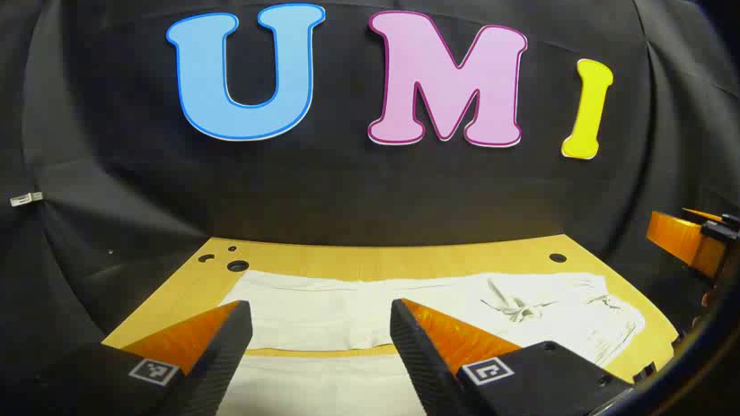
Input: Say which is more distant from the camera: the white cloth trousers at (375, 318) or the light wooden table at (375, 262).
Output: The light wooden table is the farther one.
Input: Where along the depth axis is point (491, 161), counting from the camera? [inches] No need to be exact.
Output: 25 in, roughly.
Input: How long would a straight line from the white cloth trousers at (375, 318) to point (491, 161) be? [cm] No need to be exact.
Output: It comes to 46 cm.
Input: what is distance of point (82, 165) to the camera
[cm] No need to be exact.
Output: 46 cm or so.
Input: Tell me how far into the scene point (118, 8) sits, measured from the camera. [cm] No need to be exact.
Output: Approximately 30 cm.
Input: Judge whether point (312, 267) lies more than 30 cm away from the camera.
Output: Yes.
